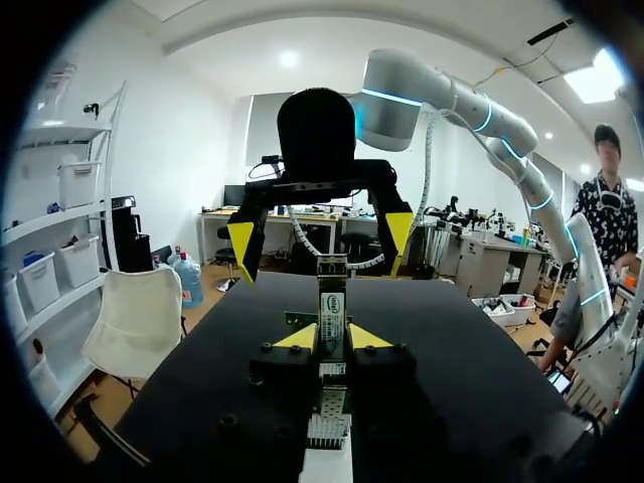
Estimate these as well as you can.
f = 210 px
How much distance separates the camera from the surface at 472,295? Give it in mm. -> About 1632 millimeters.
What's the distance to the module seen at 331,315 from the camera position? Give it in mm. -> Somewhere near 108 millimeters.
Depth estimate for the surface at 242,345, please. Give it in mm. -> Maybe 324 millimeters.
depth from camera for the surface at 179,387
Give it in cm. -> Approximately 19.3 centimeters.
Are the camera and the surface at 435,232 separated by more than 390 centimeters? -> No
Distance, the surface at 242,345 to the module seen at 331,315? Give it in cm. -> Best guess: 30.3 centimeters.
